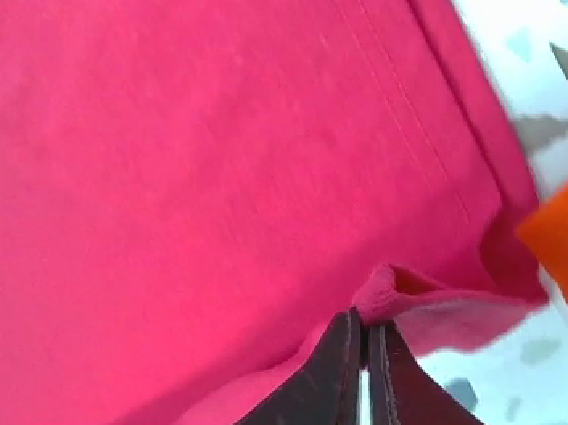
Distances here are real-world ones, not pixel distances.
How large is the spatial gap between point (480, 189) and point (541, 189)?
0.059 feet

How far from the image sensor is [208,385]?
0.883ft

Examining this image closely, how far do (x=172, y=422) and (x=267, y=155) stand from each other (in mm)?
140

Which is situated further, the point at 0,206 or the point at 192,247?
the point at 0,206

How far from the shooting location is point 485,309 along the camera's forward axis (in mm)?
177

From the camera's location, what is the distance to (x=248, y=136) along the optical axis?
0.220 metres

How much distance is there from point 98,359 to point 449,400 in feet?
0.775

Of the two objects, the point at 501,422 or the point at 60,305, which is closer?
the point at 501,422

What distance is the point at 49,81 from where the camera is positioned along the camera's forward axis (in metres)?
0.258

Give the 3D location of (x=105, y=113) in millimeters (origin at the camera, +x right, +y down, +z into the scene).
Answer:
(-66, -36, 249)

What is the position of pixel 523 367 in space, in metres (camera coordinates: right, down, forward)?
(0.078, 0.051, 0.196)

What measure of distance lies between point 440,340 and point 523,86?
82 millimetres

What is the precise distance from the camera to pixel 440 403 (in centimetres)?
8.7

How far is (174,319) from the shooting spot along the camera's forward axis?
26.4 centimetres

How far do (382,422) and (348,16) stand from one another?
138 mm

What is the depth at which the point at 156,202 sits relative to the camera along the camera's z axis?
0.249 m

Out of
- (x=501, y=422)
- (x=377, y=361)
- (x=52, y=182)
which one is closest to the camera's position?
(x=377, y=361)

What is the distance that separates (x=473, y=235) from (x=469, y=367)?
0.159 ft

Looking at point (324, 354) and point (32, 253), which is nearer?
point (324, 354)

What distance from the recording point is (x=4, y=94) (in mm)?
272

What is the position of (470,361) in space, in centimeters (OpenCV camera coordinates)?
(6.3, 5.0, 20.5)

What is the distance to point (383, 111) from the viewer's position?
193 millimetres

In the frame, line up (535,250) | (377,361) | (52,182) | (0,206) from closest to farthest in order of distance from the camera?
1. (377,361)
2. (535,250)
3. (52,182)
4. (0,206)
